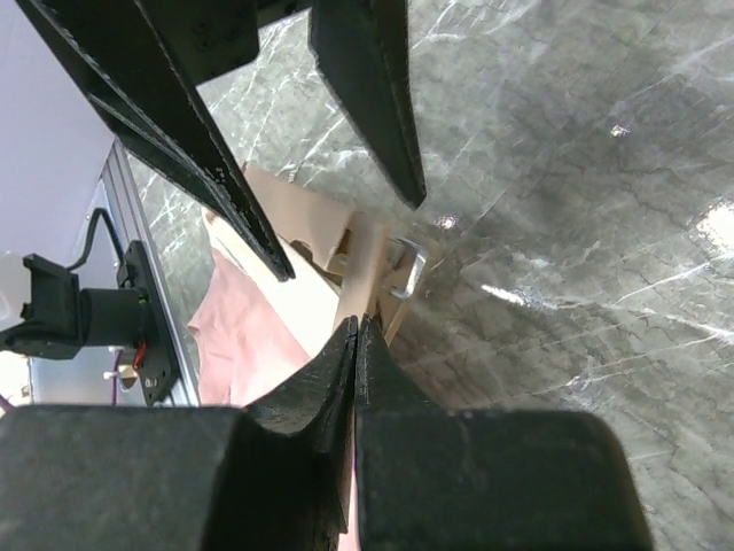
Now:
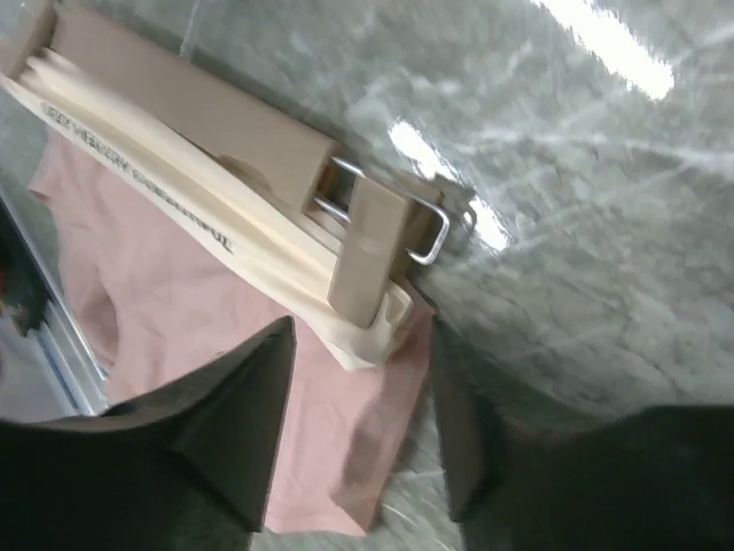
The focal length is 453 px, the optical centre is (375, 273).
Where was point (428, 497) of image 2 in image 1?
out of view
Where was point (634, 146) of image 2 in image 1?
[674, 319]
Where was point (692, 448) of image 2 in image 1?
on the gripper
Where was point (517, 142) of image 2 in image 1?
[589, 306]
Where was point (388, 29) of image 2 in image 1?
[498, 219]
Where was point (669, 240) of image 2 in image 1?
[703, 389]
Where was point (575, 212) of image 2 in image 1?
[631, 361]
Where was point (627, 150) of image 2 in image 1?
[669, 322]
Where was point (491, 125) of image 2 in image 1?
[570, 292]
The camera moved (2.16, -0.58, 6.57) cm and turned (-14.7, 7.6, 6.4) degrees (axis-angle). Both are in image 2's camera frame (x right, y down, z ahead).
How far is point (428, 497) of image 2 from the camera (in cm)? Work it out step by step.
Same point in image 1: out of view, so can't triangulate
Depth ≈ 18.4 cm
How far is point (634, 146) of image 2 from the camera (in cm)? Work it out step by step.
Same point in image 1: (674, 319)
Lens distortion: small
Without the rotation = (674, 319) rotated by (14.7, -7.6, -6.4) degrees = (595, 174)
Parallax in x = 595 − 634 = -39 px
Pixels from centre = 595 − 375 = 220 px
Depth = (focal length × move right − pixels from centre × move ahead) ÷ parallax = (453 × 2.16 − 220 × 6.57) ÷ (-39) = (978.48 − 1445.4) ÷ (-39) = -466.92 ÷ (-39) = 12.0 cm
